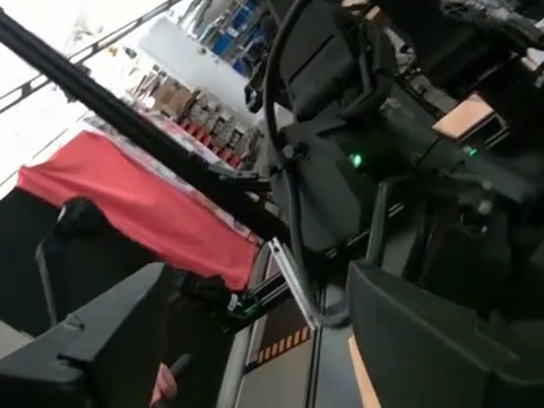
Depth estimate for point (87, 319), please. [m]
Its depth is about 0.071 meters.

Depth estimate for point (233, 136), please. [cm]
Approximately 412.2 centimeters.

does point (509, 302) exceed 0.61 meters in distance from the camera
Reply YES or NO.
NO

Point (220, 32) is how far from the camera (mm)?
I'd estimate 4228 millimeters.

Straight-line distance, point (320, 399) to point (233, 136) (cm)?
Just about 375.6 centimeters.

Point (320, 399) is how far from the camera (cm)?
50.1 centimeters or so.

